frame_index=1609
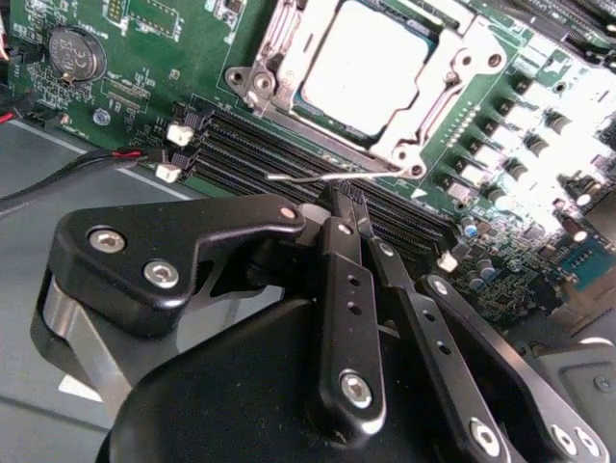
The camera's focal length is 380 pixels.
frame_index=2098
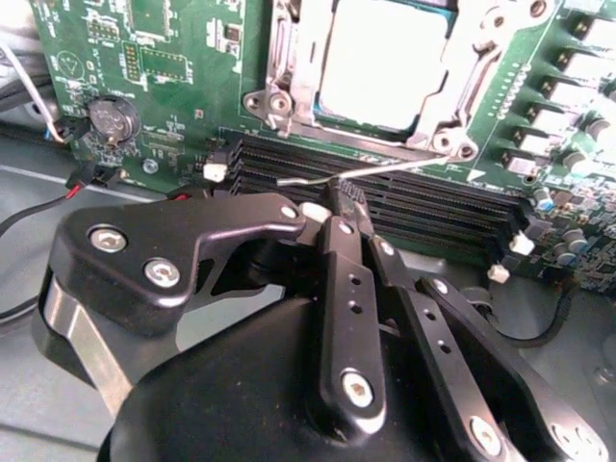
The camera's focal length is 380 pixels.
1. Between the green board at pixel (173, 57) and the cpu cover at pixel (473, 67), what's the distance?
119mm.
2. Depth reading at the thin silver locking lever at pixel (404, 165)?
173mm.
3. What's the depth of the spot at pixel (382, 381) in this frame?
67mm.
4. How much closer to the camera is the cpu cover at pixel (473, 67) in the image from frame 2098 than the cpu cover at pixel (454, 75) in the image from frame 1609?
21mm.
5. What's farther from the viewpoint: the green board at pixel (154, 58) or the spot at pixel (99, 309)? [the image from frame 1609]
The green board at pixel (154, 58).
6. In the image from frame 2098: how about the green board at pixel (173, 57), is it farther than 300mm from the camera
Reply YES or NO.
NO.
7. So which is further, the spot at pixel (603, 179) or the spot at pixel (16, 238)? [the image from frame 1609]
The spot at pixel (603, 179).
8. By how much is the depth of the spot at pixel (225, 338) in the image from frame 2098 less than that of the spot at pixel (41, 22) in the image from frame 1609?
90mm.
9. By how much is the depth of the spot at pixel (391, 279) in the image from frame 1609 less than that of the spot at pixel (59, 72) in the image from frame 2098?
62mm.
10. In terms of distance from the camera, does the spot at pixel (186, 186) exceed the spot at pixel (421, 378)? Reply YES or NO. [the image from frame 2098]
YES.
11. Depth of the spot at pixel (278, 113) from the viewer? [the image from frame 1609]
172mm.
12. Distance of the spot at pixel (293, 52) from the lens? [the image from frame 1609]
154mm.
